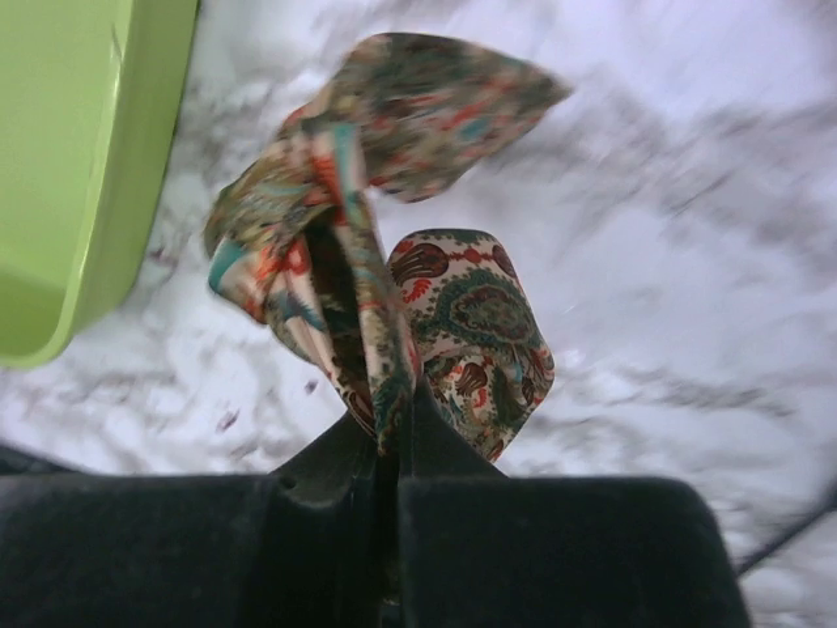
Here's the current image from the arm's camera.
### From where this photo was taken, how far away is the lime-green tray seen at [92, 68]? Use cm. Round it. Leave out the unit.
35

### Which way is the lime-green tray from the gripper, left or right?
left

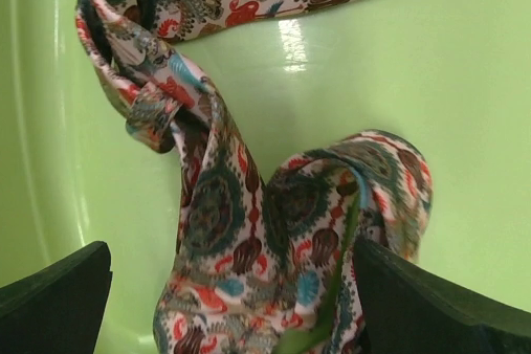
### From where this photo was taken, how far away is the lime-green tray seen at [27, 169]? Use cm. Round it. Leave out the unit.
19

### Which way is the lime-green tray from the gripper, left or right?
left

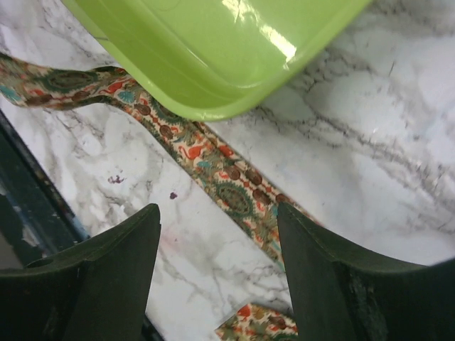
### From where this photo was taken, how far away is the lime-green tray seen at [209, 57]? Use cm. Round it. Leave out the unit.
26

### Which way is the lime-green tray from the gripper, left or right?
left

